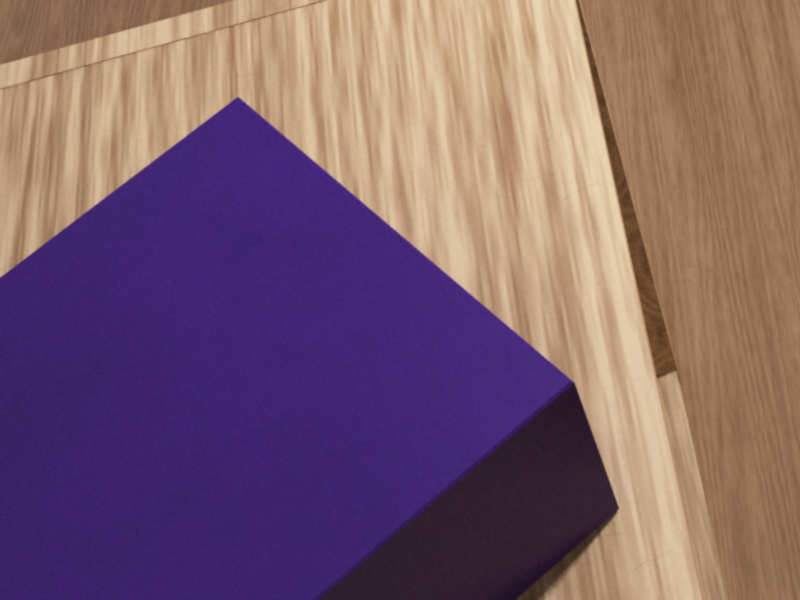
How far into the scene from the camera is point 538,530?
19.02 inches

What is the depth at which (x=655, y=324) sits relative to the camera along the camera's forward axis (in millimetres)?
874

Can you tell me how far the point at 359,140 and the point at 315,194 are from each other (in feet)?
0.376

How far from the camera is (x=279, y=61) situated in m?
0.670

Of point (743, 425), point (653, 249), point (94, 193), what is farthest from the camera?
point (653, 249)

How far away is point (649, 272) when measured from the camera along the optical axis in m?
0.839

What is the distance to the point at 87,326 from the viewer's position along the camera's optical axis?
1.685 ft

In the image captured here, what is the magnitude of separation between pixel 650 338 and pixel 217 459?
0.453 meters

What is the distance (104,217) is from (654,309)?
0.397 meters

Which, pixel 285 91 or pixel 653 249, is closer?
pixel 285 91

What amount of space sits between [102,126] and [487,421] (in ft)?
0.940

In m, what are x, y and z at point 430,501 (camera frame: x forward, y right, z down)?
(0.442, 0.008, 0.053)

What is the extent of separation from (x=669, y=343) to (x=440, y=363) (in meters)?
0.440

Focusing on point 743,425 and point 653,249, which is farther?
point 653,249

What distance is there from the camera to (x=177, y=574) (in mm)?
450

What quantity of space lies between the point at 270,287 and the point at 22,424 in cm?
8.4

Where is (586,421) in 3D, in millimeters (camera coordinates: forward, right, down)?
(467, 52, 34)

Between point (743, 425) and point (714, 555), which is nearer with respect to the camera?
point (714, 555)

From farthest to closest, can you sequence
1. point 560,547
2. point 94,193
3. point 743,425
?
point 743,425 → point 94,193 → point 560,547

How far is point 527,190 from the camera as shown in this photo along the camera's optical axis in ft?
1.944

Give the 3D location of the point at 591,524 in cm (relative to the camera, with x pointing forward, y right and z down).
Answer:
(50.0, 5.8, 6.7)

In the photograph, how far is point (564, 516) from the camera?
0.488 meters

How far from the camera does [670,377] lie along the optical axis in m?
0.906
